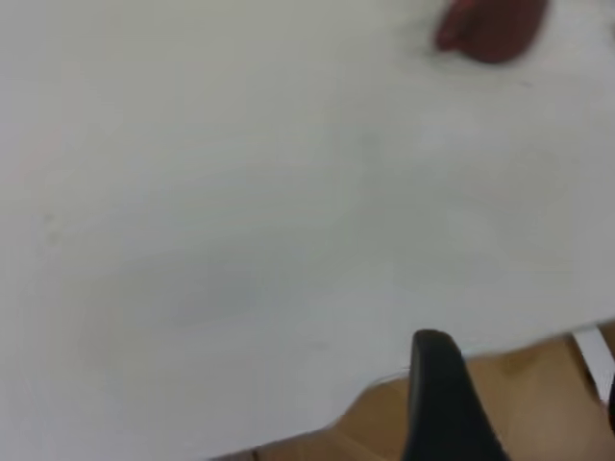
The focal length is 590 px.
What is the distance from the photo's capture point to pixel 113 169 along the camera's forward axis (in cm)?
54.2

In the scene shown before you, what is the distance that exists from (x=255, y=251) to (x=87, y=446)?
0.647 ft

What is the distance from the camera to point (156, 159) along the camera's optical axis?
1.800 ft

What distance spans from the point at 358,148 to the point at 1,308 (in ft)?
1.111

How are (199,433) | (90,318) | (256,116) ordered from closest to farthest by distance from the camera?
(199,433), (90,318), (256,116)

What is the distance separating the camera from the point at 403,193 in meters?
0.542

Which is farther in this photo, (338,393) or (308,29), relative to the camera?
(308,29)

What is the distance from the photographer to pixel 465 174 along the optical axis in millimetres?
554

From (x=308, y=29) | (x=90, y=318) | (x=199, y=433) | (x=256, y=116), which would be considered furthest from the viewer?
(x=308, y=29)

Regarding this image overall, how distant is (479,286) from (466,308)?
2.4cm

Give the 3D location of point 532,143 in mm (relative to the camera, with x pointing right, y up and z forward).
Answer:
(211, 91, 572)

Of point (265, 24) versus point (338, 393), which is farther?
point (265, 24)

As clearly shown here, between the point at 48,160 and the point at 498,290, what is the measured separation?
0.418 metres

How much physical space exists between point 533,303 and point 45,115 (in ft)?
1.565

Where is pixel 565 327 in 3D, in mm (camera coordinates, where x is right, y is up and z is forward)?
(208, -75, 491)

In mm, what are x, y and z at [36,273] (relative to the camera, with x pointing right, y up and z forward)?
(-231, -30, 496)

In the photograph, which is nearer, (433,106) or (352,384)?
(352,384)

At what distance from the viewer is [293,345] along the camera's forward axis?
1.563ft

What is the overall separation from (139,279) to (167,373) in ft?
0.279

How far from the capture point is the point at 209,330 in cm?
47.9

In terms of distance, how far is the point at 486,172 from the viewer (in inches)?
21.88

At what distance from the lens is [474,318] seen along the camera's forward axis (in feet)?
1.613

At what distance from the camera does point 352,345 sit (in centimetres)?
47.8
